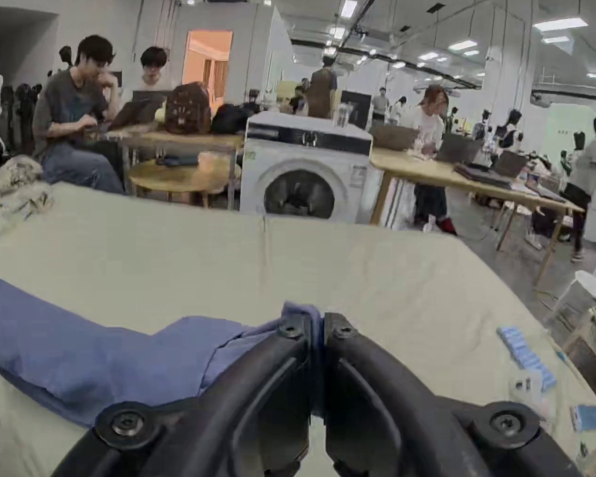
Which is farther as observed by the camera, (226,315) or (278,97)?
(278,97)

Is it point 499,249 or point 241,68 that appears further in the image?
point 241,68

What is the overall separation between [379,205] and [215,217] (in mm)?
830

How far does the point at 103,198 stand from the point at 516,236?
3.69 metres

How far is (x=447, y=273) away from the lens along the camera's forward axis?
2.238 feet

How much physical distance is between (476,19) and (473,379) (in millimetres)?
7708

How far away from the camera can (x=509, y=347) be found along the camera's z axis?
1.430ft

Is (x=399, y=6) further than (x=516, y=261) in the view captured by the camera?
Yes

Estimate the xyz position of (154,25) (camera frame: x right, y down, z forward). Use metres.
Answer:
(-3.123, -4.247, 3.777)

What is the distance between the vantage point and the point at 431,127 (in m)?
1.82

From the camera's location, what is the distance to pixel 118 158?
1437mm

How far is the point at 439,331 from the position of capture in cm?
48.4

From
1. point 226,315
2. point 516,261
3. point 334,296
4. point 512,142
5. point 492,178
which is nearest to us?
point 226,315

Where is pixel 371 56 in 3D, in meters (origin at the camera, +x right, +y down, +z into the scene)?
(2.007, -5.012, 5.987)

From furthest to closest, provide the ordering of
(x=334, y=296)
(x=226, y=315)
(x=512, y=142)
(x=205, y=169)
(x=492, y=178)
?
(x=512, y=142)
(x=205, y=169)
(x=492, y=178)
(x=334, y=296)
(x=226, y=315)

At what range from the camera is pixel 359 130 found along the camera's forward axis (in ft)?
4.01

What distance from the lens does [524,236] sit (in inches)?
97.90

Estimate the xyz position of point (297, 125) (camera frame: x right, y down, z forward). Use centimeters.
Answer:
(-0.8, -50.0, 110.4)

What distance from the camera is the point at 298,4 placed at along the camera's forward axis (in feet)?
16.60

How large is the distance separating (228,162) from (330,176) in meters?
0.98

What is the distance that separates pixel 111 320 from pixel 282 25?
7459mm

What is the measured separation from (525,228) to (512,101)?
141.68 inches

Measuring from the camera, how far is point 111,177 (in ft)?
4.01
